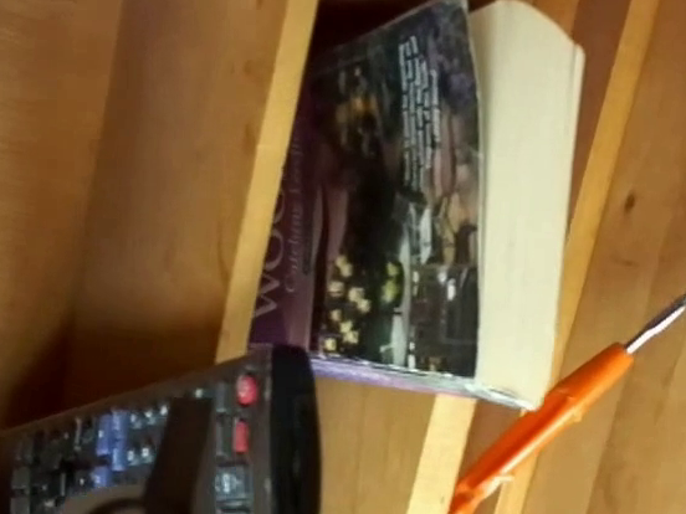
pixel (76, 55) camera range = 35.9 cm
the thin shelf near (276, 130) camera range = 25.4 cm
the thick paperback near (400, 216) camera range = 28.2 cm
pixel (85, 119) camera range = 36.7 cm
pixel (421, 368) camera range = 26.8 cm
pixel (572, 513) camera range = 46.0 cm
